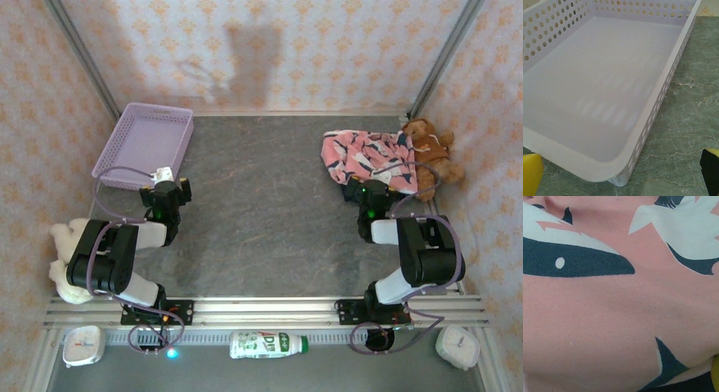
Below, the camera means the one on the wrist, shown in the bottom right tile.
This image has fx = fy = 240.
Gripper-to-pink cloth seen at [579, 312] alignment offset, please. Left 0 in, up 1 in.
